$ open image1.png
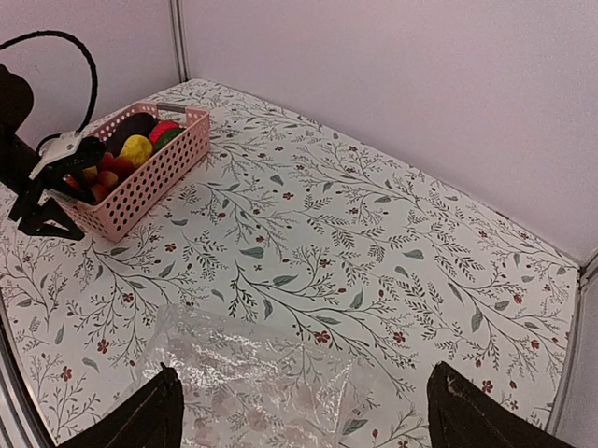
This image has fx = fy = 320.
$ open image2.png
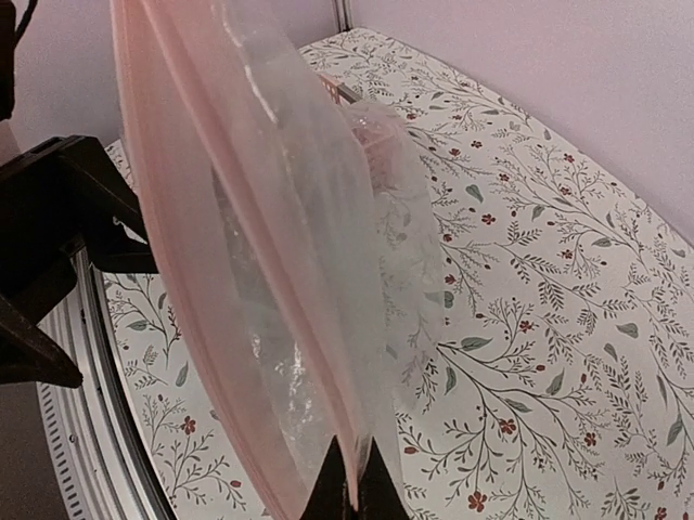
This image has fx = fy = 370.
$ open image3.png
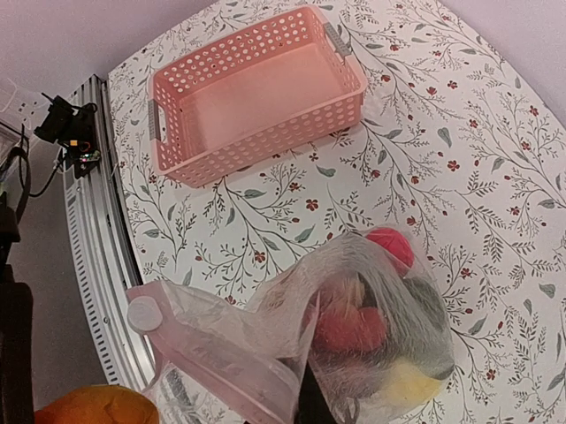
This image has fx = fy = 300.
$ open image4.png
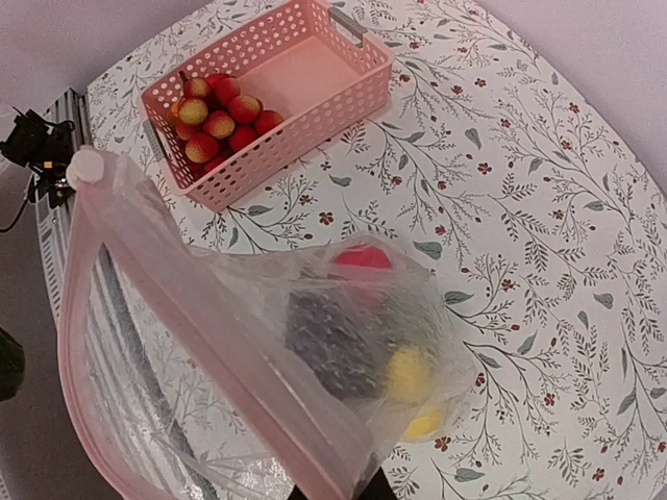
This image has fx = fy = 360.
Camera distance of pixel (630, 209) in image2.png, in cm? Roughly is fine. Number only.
41

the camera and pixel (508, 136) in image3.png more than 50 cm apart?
no

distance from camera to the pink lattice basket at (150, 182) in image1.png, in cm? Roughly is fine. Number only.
45

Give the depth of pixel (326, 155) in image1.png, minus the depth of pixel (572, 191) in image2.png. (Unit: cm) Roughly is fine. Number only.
16

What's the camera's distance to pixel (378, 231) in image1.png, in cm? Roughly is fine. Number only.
46

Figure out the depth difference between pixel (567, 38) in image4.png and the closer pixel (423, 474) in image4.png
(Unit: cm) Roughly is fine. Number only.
7

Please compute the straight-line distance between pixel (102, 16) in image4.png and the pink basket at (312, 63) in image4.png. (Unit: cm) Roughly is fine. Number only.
48

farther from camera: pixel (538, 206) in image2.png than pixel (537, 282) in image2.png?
yes

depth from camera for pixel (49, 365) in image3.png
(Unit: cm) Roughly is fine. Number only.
42

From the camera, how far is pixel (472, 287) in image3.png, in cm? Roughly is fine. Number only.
31

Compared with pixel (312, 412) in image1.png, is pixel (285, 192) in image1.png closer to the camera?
no

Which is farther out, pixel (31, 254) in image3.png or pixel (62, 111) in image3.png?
pixel (31, 254) in image3.png

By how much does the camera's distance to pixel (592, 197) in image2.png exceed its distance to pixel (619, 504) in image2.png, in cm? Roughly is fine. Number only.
20

